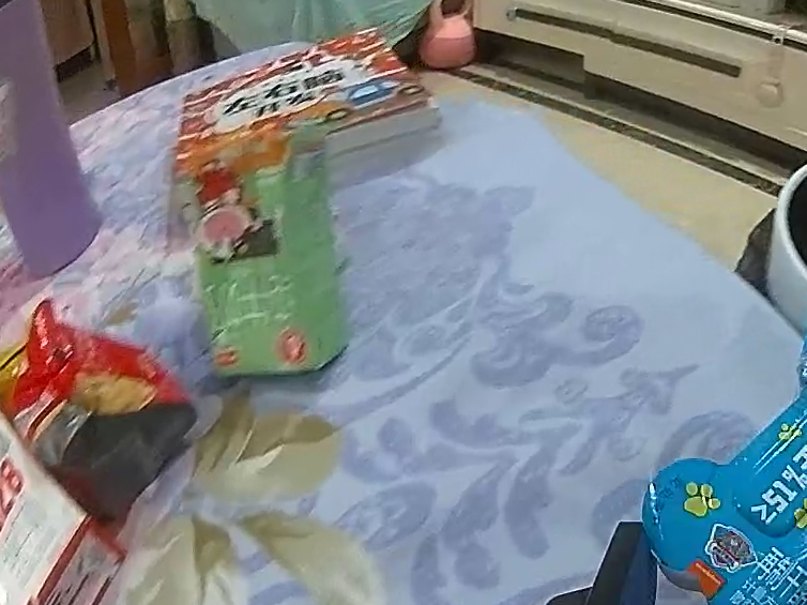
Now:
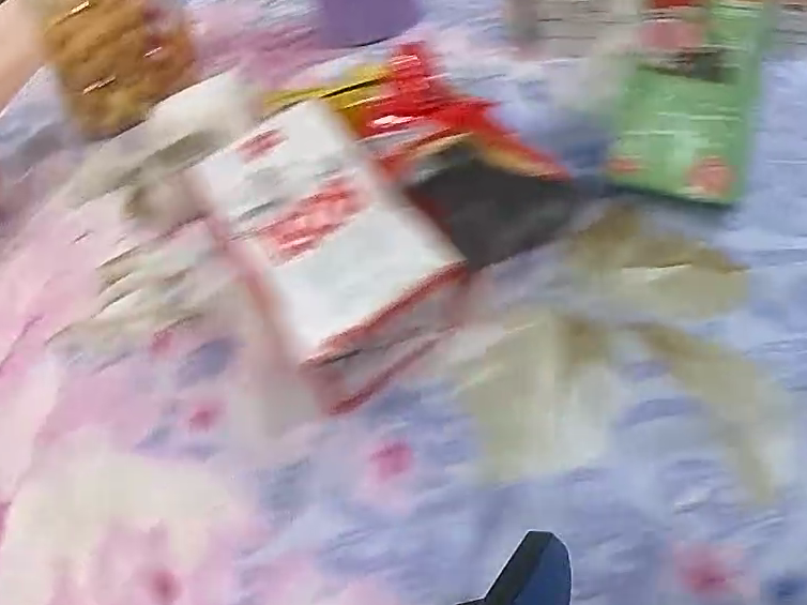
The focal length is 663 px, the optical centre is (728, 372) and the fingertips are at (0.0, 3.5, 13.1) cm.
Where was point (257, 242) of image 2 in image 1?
out of view
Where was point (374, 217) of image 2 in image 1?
[30, 492]
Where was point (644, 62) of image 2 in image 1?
[215, 256]
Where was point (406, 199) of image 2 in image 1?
[44, 471]
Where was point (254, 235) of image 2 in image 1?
out of view
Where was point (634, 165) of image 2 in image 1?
[235, 355]
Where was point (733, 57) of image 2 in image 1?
[277, 226]
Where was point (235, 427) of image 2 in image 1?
out of view
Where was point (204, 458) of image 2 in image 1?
out of view
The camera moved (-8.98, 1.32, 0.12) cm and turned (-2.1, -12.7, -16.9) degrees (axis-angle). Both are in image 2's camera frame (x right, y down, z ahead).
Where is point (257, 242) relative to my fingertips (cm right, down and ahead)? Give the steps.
Match in image 1: out of view, so can't triangulate
Depth ≈ 14.1 cm
Right of the camera ≈ -12.5 cm
Down from the camera ≈ -3.4 cm
From the fingertips = (right, down, depth) − fingertips = (-12.5, -3.4, 14.1) − (0.0, 3.5, 13.1) = (-12.5, -6.9, 1.0) cm
Is that point where the fingertips would close? no
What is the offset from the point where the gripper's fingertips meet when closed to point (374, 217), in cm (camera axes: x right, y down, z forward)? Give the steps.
Match in image 1: (30, 492)
Lens distortion: too large to triangulate
Depth ≈ 15.5 cm
Right of the camera ≈ -9.4 cm
Down from the camera ≈ -4.1 cm
From the fingertips = (right, down, depth) − fingertips = (-9.4, -4.1, 15.5) − (0.0, 3.5, 13.1) = (-9.4, -7.6, 2.4) cm
Is that point where the fingertips would close? no
